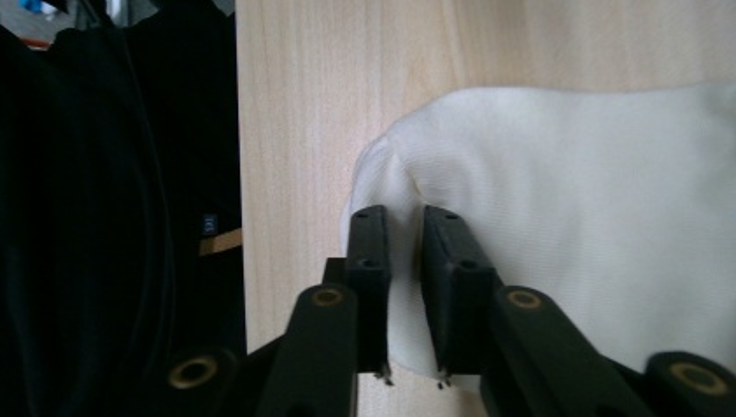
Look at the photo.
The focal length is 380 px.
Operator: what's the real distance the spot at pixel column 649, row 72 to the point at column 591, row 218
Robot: About 44 millimetres
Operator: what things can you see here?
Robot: a white piece of fabric on a wooden table, a black gripper, and some dark cloth off to the left.
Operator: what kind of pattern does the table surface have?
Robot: light wood grain
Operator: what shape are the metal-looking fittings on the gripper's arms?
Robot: round, like rings
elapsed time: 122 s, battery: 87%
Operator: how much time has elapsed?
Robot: 122 s
